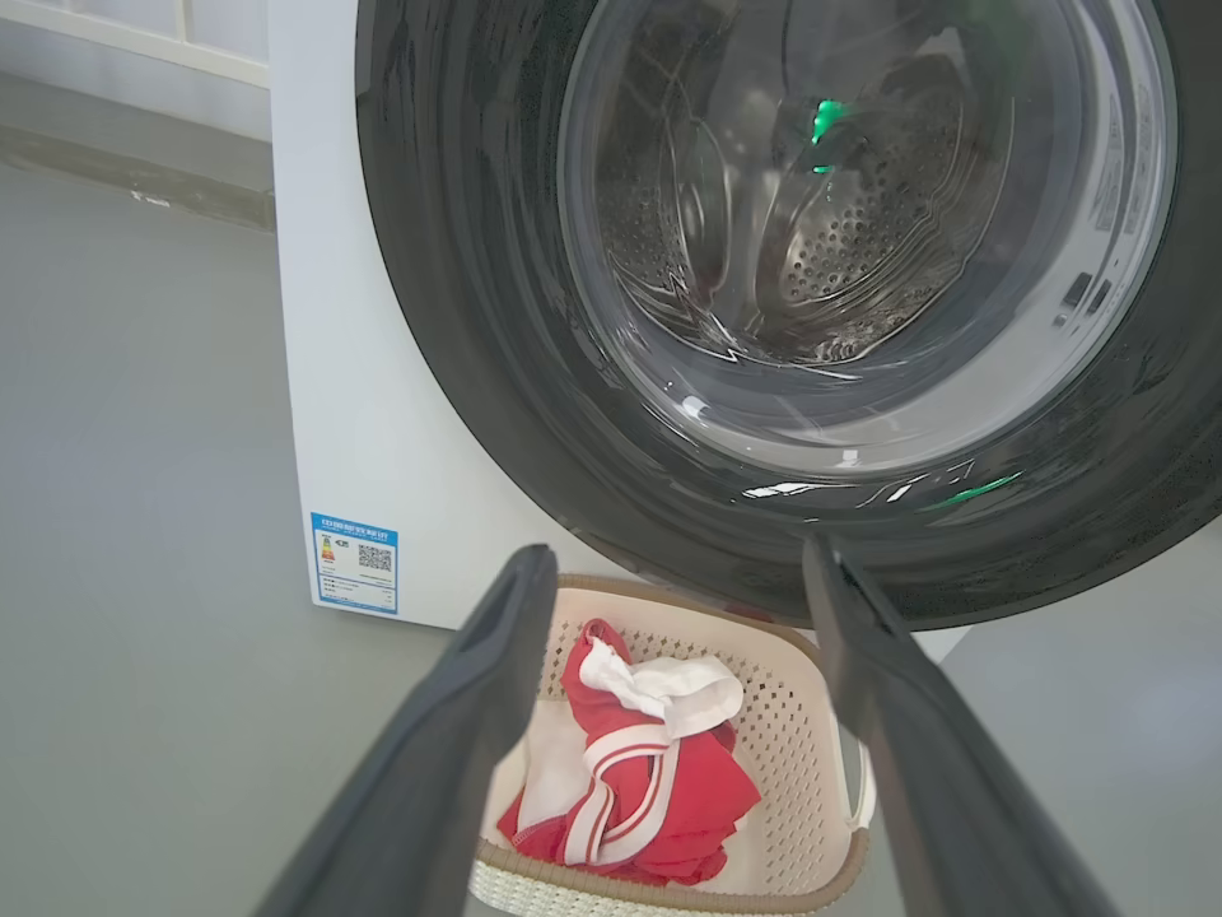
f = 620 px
Find the depth of the blue label. (in cm)
Around 49.7 cm

I'd like the distance from the camera to the perforated drum. (in cm)
Around 38.2 cm

width of the blue label? (in cm)
Around 6.9 cm

